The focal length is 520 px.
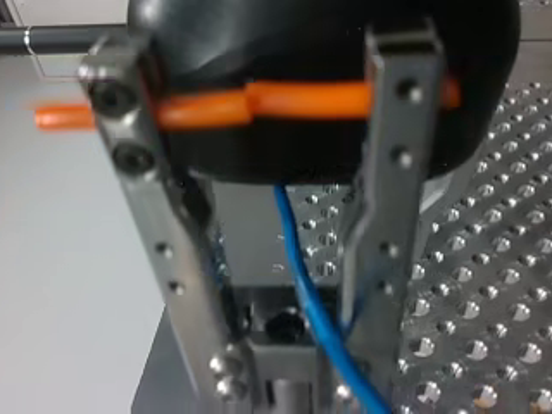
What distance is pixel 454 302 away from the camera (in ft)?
0.742

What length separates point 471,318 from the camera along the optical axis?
220 millimetres

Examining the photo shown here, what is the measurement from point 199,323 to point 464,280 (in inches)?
7.66

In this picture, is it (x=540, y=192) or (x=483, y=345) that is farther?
(x=540, y=192)

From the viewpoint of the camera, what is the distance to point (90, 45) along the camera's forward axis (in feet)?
1.821

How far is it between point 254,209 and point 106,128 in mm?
233

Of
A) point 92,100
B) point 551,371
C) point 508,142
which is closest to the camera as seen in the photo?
point 92,100

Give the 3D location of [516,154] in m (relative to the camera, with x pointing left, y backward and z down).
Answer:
(-0.135, -0.300, -0.030)

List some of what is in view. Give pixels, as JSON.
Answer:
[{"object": "blue cable", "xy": [301, 276]}]

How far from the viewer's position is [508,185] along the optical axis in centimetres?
28.0

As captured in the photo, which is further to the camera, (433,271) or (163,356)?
(433,271)

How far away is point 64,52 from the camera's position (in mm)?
573

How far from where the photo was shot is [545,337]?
0.211 meters

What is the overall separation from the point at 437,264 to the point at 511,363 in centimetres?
5.5

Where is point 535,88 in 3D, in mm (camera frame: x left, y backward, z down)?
(-170, -351, -77)

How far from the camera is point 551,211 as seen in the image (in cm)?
26.4

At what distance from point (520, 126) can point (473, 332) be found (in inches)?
6.23

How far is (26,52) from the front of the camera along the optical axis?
57.2 cm
